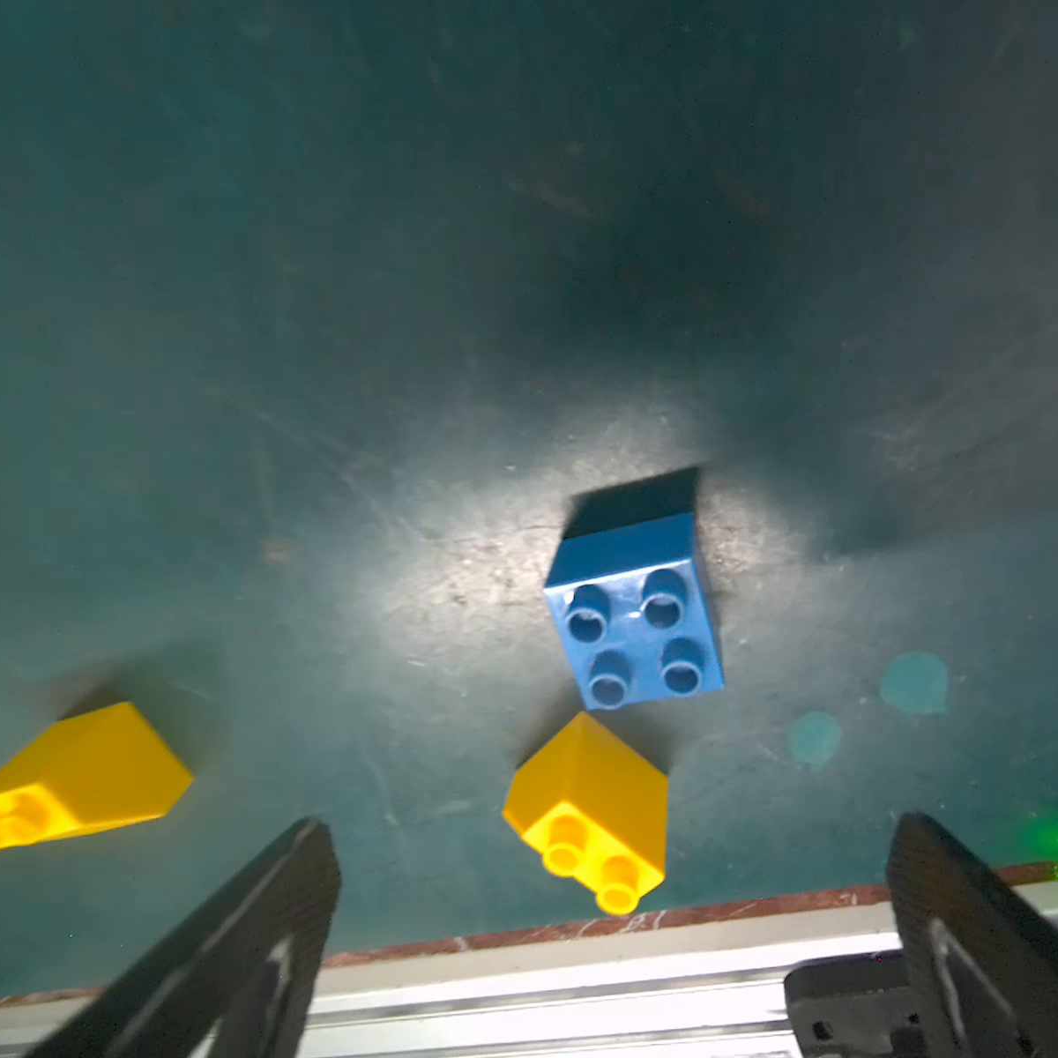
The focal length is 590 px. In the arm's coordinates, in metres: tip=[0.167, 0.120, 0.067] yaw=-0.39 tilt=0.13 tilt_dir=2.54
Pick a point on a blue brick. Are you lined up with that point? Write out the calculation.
Blue brick: at (634, 607)
Where the gripper would land: (623, 694)
Error right in the image ≈ 0.001 m
Error up in the image ≈ 0.019 m
Image right, in the arm's axes = (cos(yaw), sin(yaw)) = (cos(-0.39), sin(-0.39)) = (0.925, -0.380)
Image up, in the arm's axes = (-sin(yaw), cos(yaw)) = (0.380, 0.925)
Move = error right × image right + error up × image up = 0.001 × (0.925, -0.380) + 0.019 × (0.380, 0.925) = (0.008, 0.017) m
New position = tip + move = (0.167, 0.120) + (0.008, 0.017) = (0.175, 0.137) m
Distance to move = √(0.008² + 0.017²) = 0.019 m
Lined up (within 0.02 m)? 0.019 < 0.02, so yes
